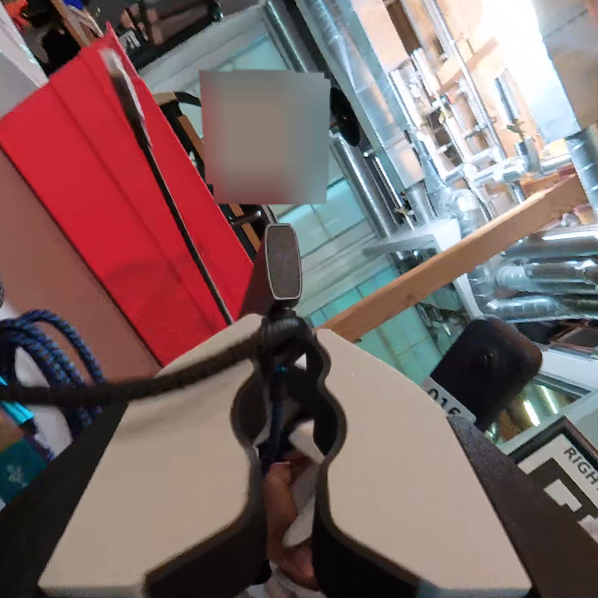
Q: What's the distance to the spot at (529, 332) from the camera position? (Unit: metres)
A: 4.394 m
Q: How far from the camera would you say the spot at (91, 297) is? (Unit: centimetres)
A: 32.7 cm
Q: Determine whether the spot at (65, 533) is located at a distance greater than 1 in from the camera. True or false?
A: true
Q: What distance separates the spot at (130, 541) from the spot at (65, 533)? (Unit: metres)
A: 0.010 m
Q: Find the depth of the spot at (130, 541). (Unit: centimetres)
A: 6.5 cm
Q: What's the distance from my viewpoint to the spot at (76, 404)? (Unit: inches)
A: 3.5 in
